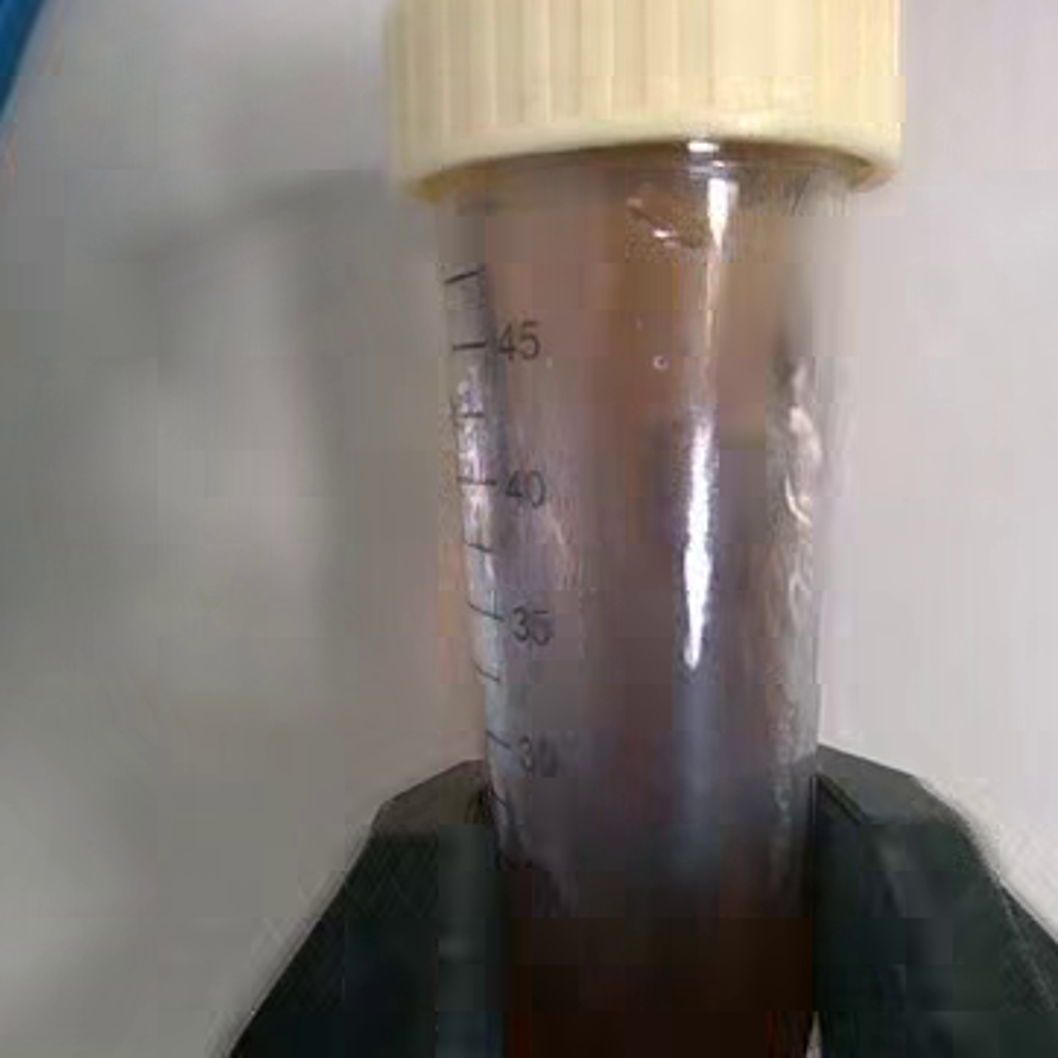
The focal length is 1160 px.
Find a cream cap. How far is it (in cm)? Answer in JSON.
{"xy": [504, 68], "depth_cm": 6.6}
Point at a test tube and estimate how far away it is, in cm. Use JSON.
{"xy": [638, 159], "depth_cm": 6.7}
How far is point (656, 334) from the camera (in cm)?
7.0
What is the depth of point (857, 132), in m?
0.070
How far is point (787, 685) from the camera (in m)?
0.079
